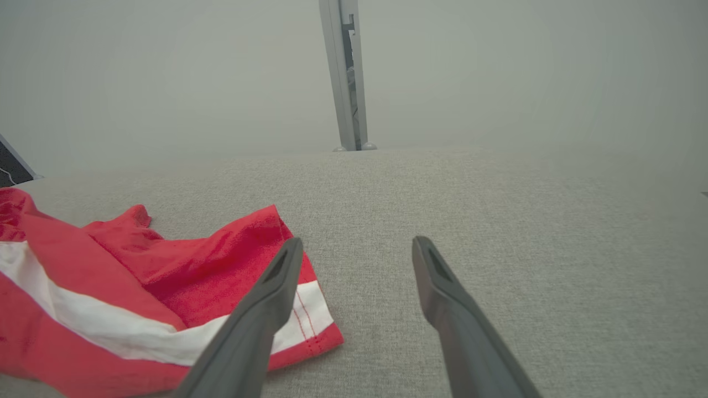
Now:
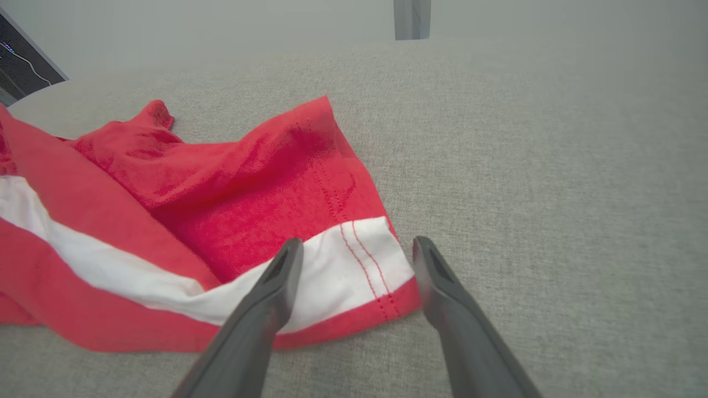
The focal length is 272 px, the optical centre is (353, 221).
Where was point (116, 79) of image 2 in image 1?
[95, 182]
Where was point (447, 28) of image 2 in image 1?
[381, 136]
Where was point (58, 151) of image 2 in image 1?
[63, 251]
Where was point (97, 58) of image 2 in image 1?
[68, 156]
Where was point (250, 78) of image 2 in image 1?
[218, 184]
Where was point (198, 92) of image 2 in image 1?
[173, 195]
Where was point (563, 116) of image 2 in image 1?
[442, 208]
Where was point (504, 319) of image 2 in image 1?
[396, 352]
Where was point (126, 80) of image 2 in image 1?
[104, 183]
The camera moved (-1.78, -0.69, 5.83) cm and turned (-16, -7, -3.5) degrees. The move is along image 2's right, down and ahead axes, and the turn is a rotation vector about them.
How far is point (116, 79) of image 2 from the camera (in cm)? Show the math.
In image 1: (95, 182)
Lens distortion: too large to triangulate
Estimated depth: about 33.9 cm
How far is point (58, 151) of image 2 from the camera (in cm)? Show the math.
In image 1: (63, 251)
Lens distortion: too large to triangulate
Estimated depth: about 13.0 cm
